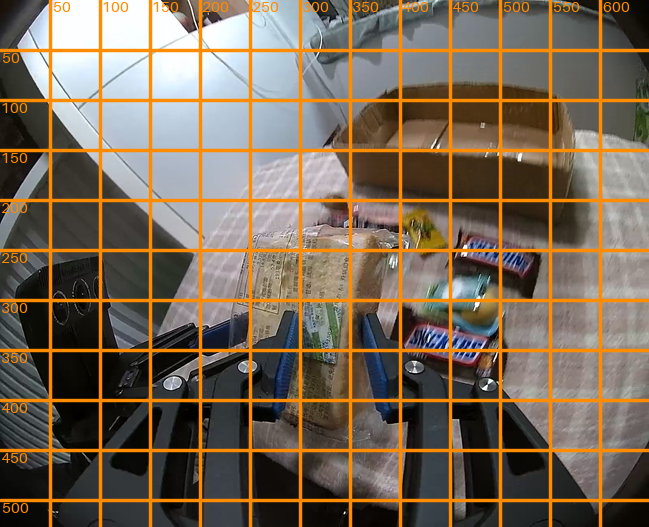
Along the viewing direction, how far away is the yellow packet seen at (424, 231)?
In camera coordinates, the yellow packet seen at (424, 231) has a depth of 211 millimeters.
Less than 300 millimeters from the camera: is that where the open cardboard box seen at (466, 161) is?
yes
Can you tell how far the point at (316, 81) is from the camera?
From the lens, the point at (316, 81) is about 691 millimeters away.
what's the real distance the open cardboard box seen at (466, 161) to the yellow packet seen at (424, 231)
The distance separating the open cardboard box seen at (466, 161) and the yellow packet seen at (424, 231) is roughly 73 millimeters.
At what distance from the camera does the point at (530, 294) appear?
Looking through the camera, the point at (530, 294) is about 136 millimeters away.
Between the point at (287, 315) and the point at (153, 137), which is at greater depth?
Of the point at (287, 315) and the point at (153, 137), the camera is farther from the point at (153, 137).
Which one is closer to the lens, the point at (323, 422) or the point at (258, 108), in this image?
Of the point at (323, 422) and the point at (258, 108), the one in front from the camera's view is the point at (323, 422).
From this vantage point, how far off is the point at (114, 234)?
Along the camera's viewing axis, the point at (114, 234) is 390 millimeters out.
